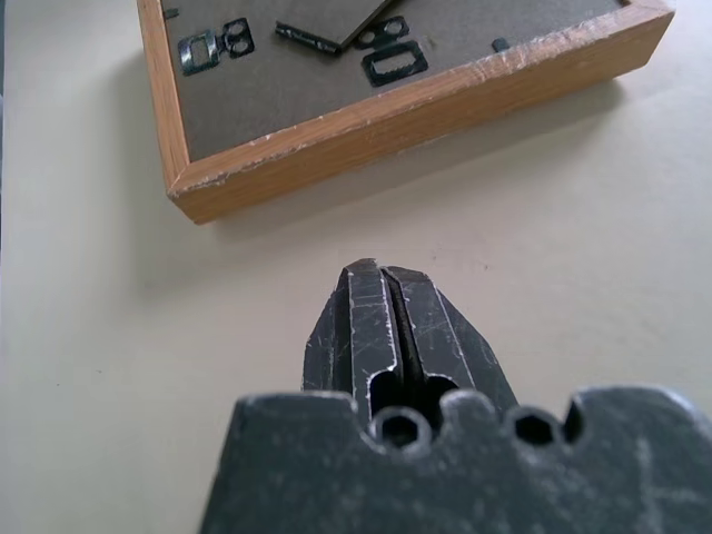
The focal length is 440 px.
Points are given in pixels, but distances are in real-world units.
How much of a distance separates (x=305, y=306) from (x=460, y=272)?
5.0cm

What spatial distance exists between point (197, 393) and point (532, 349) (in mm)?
99

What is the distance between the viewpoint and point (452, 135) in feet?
0.518

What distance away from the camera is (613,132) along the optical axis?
0.479 feet

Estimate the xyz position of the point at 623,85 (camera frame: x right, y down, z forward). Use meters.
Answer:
(0.097, -0.064, 0.153)

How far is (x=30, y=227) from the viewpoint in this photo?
0.177 metres

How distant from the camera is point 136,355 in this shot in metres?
0.144

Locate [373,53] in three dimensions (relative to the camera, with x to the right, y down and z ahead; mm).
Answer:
(8, -78, 159)

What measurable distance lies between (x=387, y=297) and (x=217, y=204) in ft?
0.319

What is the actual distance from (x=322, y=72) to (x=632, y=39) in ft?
0.340

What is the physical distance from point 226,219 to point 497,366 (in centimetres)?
12.1

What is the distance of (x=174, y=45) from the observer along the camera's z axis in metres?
0.182

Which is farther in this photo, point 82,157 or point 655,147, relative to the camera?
point 82,157

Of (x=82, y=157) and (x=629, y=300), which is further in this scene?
(x=82, y=157)

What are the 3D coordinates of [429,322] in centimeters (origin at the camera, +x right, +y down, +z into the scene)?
(1.3, 0.9, 7.2)

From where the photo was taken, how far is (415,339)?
0.068m

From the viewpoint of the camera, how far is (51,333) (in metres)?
0.153

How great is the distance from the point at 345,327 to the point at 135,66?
0.205 meters

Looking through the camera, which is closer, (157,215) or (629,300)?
(629,300)

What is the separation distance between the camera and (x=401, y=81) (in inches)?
5.92

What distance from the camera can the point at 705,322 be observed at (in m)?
0.117
